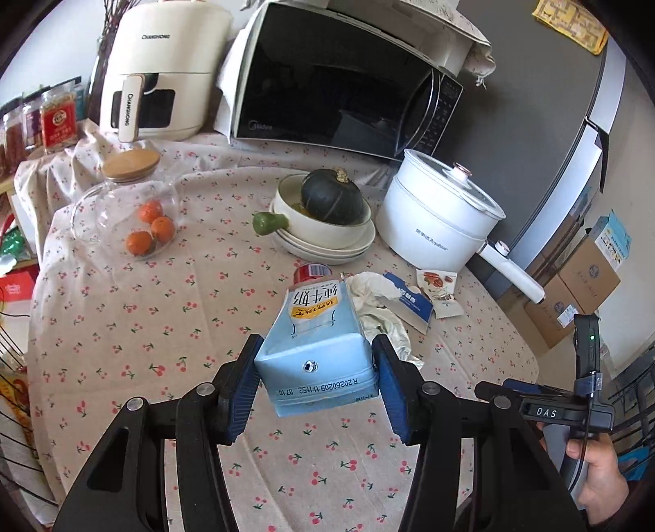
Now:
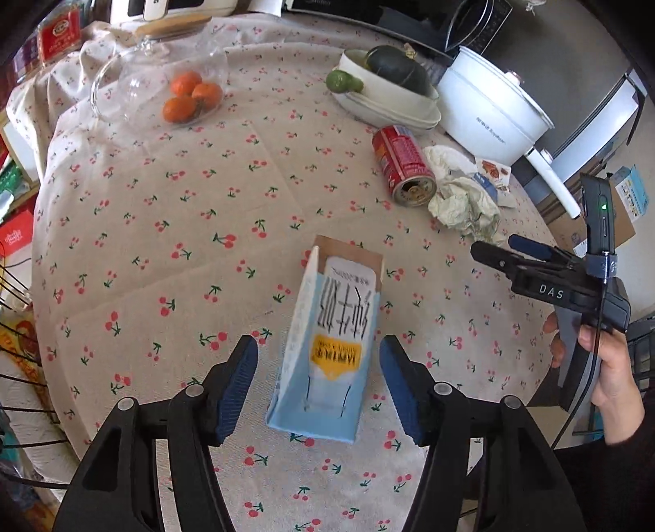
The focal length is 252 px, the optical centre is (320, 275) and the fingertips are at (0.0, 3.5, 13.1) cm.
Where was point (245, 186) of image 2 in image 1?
[177, 326]
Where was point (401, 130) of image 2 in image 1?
[315, 270]
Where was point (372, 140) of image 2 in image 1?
[293, 278]
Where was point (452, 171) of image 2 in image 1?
[377, 297]
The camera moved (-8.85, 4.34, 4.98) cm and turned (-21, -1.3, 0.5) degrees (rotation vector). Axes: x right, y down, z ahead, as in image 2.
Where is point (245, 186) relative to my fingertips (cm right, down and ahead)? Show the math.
Same point in image 1: (177, 326)
Lens distortion: too large to triangulate
Depth: about 20.1 cm
Right of the camera: about -6.5 cm
Down from the camera: about -7.7 cm
From the fingertips = (right, down, depth) - fingertips = (-6.5, -7.7, 20.1) - (0.0, 3.5, 13.1) = (-6.5, -11.2, 7.0) cm
Would closing now pinch that exact spot? no
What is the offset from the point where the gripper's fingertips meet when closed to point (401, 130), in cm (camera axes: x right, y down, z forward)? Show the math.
Same point in image 1: (315, 270)
Lens distortion: too large to triangulate
Depth: about 23.0 cm
Right of the camera: about 8.9 cm
Down from the camera: about -15.8 cm
From the fingertips = (right, down, depth) - fingertips = (8.9, -15.8, 23.0) - (0.0, 3.5, 13.1) = (8.9, -19.3, 9.9) cm
Would closing now pinch that exact spot? no
